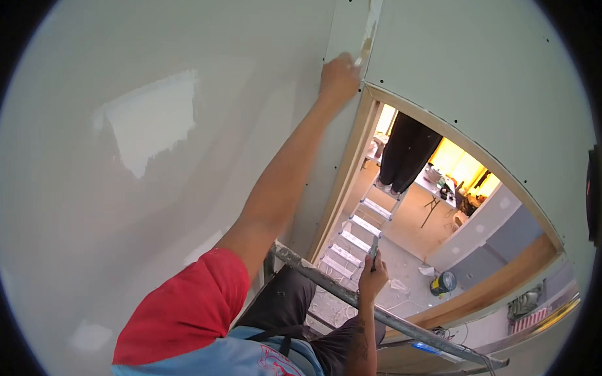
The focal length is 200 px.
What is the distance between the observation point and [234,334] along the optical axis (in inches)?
15.97

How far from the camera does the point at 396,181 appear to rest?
131.4 centimetres

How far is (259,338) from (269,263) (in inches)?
11.37

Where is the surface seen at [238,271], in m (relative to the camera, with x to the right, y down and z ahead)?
(-0.075, 0.100, 0.218)

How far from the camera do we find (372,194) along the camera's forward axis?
2.299m

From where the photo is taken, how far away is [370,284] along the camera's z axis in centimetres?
44.9

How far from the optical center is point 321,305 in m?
1.642

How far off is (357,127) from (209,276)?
0.418 m

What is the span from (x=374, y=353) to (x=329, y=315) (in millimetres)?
1512

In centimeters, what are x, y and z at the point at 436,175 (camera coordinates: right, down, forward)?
(166.9, -16.5, 206.0)

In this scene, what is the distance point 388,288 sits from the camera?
1754 millimetres

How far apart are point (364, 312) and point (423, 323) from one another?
553mm

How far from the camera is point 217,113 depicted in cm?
26.9

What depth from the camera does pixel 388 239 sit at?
2.241 metres

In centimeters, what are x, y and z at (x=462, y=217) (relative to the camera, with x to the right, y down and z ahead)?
(200.0, 34.3, 185.3)

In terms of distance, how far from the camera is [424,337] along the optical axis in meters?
0.379

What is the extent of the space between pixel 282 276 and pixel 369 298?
319 mm
